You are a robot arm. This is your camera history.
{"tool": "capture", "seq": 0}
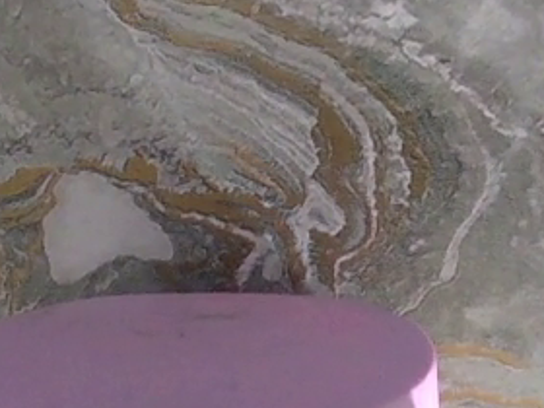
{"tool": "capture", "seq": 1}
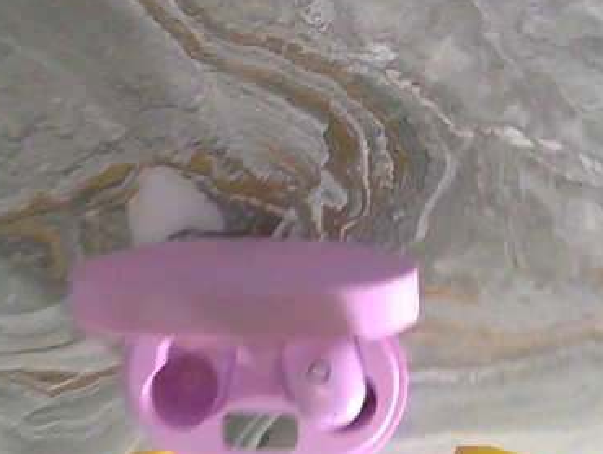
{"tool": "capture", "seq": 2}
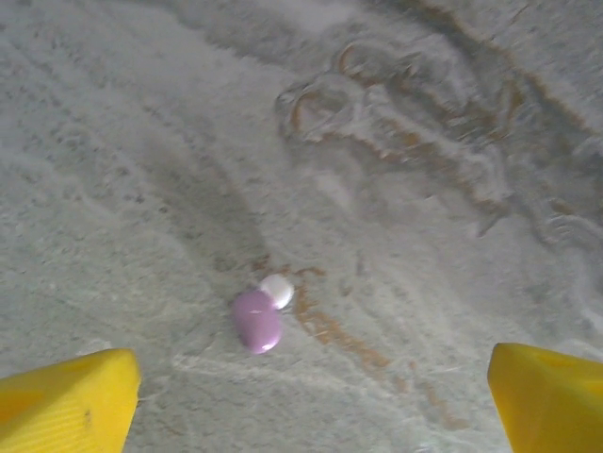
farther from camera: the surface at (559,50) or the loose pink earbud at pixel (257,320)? The surface at (559,50)
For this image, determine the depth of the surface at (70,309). About 12.3 centimeters
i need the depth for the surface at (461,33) About 14.2 centimeters
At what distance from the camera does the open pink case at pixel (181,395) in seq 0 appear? About 8.0 centimeters
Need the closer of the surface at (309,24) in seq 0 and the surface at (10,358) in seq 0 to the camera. The surface at (10,358) in seq 0
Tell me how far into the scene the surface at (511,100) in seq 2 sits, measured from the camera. About 15.1 centimeters
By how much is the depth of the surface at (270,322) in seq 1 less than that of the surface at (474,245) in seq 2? 6.5 centimeters
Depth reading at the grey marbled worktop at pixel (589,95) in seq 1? About 13.5 centimeters
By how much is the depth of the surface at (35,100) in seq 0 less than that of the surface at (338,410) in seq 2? 3.0 centimeters
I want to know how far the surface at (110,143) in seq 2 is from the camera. About 11.9 centimeters
